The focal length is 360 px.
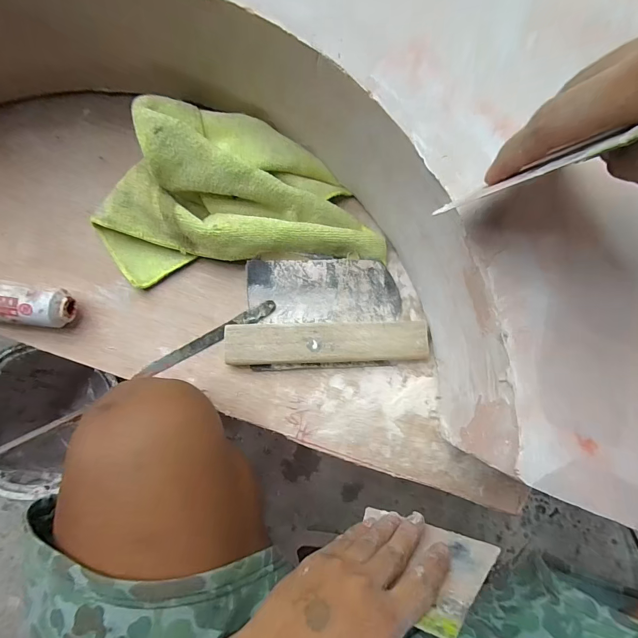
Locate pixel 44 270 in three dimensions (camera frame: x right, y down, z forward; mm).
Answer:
(-267, -48, 352)

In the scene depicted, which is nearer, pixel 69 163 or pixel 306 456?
pixel 69 163

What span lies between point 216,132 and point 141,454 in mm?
276

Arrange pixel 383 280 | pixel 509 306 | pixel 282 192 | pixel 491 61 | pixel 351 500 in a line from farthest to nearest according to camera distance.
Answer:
pixel 351 500 → pixel 383 280 → pixel 282 192 → pixel 491 61 → pixel 509 306

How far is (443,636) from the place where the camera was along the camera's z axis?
23.1cm

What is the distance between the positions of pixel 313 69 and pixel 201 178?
0.128 metres

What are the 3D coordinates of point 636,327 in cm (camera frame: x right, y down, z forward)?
(22.0, 0.6, 25.0)

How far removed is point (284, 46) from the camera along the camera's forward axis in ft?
0.868

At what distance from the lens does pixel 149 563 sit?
8.93 inches

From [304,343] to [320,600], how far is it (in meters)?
0.196

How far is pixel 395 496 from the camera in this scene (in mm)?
608

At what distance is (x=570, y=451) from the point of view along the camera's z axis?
233mm

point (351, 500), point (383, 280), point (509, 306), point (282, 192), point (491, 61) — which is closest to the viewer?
point (509, 306)

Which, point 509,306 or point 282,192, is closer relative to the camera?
point 509,306

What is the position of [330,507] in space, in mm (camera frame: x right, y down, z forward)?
(19, 309, 592)

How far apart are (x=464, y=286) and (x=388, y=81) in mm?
157

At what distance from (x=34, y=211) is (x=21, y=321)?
0.115 m

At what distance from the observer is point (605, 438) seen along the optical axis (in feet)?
0.779

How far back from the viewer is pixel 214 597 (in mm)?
251

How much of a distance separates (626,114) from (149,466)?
307mm

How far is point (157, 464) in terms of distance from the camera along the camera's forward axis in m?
0.239

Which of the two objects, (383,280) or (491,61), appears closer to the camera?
(491,61)

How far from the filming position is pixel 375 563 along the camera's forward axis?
0.846ft
